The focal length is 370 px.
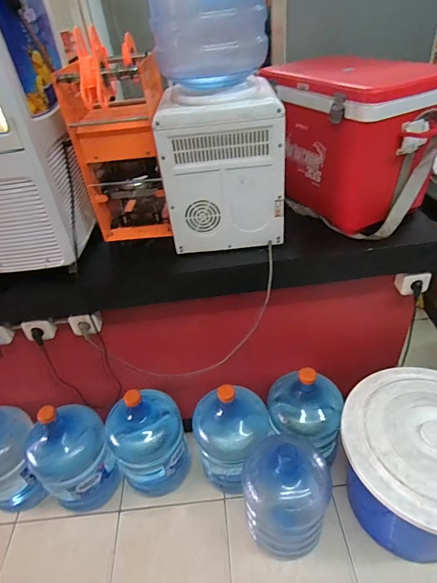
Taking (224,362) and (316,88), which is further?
(224,362)

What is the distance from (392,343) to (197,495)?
0.98 m

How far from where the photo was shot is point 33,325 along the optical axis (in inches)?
45.15

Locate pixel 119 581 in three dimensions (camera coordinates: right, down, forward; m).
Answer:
(-0.346, 1.010, 1.300)

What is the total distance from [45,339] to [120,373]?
0.27 meters

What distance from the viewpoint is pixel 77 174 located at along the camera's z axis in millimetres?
1066

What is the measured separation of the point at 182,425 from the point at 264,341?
0.44 meters

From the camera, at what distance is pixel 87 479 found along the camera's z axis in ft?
4.40

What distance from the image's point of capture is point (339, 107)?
93.2 cm

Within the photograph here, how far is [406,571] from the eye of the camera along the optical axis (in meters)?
1.21

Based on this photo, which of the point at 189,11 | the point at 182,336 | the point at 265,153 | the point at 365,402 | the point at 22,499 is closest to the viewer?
the point at 189,11

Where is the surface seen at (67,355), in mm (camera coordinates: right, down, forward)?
(-514, 218, 1272)

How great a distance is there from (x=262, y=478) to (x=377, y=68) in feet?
4.33

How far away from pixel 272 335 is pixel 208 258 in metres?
0.39

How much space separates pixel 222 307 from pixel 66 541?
1055 mm

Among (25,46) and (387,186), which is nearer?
(25,46)

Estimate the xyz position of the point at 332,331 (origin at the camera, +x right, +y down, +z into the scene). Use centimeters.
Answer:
(40.8, 14.4, 133.6)

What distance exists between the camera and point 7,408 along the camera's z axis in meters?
1.33

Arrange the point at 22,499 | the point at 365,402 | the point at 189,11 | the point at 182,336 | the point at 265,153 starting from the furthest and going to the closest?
the point at 22,499 → the point at 182,336 → the point at 365,402 → the point at 265,153 → the point at 189,11

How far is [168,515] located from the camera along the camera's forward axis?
4.846 ft

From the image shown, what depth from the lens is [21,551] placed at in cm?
139.2

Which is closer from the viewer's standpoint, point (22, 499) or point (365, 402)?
point (365, 402)

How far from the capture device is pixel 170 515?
4.838 feet
